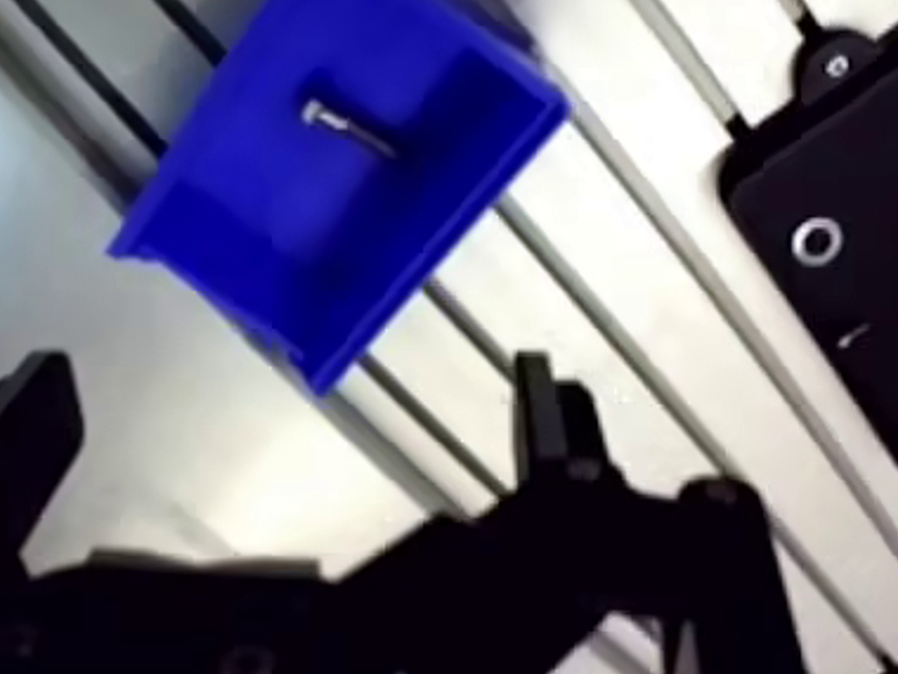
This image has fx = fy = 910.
true width of the blue bin at column 298, row 223: 10.3 cm.
the blue bin at column 298, row 223 depth estimate: 39.6 cm.
